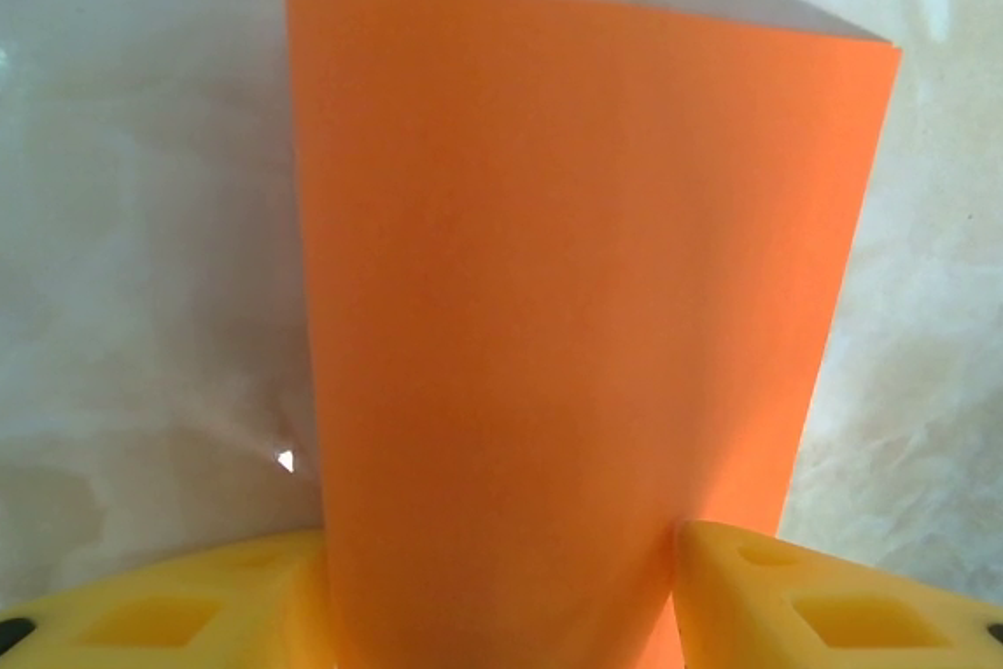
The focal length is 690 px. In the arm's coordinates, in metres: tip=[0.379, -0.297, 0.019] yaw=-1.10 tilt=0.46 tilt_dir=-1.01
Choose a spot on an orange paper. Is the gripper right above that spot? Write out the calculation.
Orange paper: pixel (580, 207)
Where the gripper would land: (507, 551)
Gap right in the image ≈ 0.010 m
Gap up in the image ≈ 0.046 m
Image right, in the arm's axes = (cos(yaw), sin(yaw)) = (cos(-1.10), sin(-1.10)) = (0.454, -0.891)
Image up, in the arm's axes = (-sin(yaw), cos(yaw)) = (0.891, 0.454)
Move = gap right · image right + gap up · image up = 0.010 · (0.454, -0.891) + 0.046 · (0.891, 0.454) = (0.046, 0.012) m
Target = tip + move = (0.379, -0.297) + (0.046, 0.012) = (0.425, -0.285) m
Distance to move = √(0.046² + 0.012²) = 0.048 m
Lined up (within 0.02 m)? 0.048 ≥ 0.02, so no
